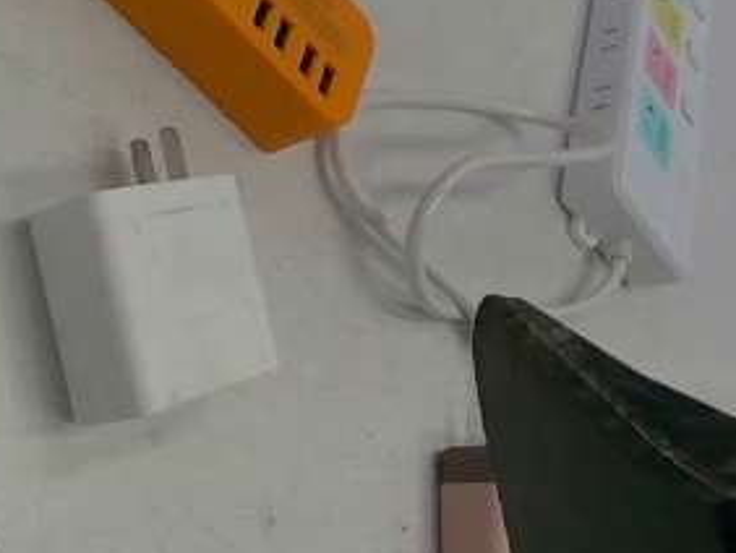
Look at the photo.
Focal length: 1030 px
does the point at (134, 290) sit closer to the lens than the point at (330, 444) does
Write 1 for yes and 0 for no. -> 1
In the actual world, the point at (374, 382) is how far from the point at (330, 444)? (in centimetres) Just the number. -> 3.3
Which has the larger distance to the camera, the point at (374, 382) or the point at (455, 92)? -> point at (455, 92)
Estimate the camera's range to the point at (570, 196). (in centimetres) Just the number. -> 48.9
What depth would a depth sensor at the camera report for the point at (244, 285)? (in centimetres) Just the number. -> 27.3
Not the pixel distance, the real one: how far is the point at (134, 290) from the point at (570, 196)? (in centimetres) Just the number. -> 29.0
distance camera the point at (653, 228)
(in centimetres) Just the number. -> 49.5
